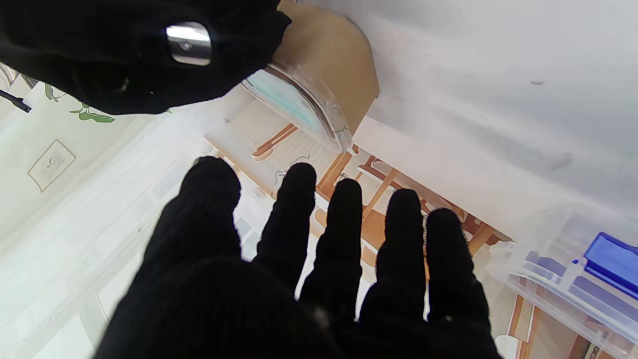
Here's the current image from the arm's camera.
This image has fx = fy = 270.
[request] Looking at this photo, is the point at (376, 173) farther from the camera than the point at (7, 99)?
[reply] nope
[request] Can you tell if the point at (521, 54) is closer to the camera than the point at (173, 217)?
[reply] nope
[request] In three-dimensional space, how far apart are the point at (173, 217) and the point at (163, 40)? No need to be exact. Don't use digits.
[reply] seven centimetres
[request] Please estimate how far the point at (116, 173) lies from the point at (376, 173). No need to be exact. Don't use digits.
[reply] sixty-four centimetres
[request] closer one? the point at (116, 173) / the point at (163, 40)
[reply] the point at (163, 40)
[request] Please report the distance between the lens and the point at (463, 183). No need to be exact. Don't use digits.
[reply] twenty-nine centimetres
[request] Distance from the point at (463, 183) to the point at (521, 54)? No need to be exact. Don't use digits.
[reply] eighteen centimetres
